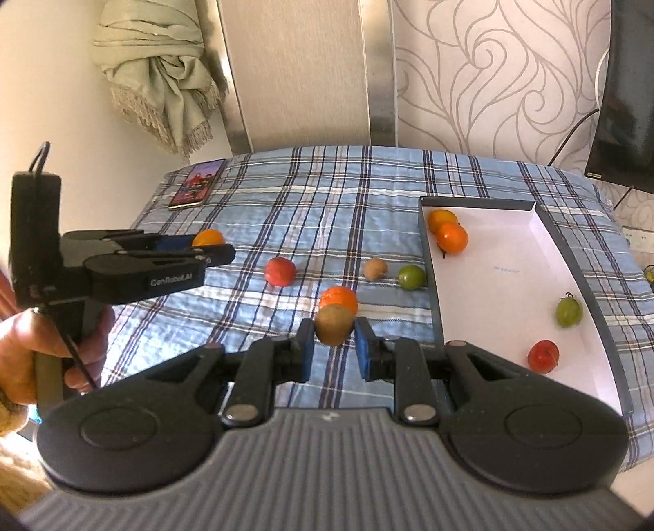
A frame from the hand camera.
- To make 'the brownish-yellow round fruit at (334, 321) is ___ the camera than the green fruit at (412, 277)' true, which would you put in the blank, farther from or closer to?
= closer to
- To put a marker next to the green fruit at (412, 277) on the side nearest the red fruit at (280, 270), should it go on the left or right of the green fruit at (412, 277) in the photo?
= left
- Which way, left or right in the image, would the red fruit at (280, 270) be shoved if the green fruit at (412, 277) were pushed straight into it?
= left
- With only the camera's flash lighting them and equally reflective surfaces, which should I tell someone will look dimmer, the brownish-yellow round fruit at (334, 321) or the green fruit at (412, 277)?
= the green fruit
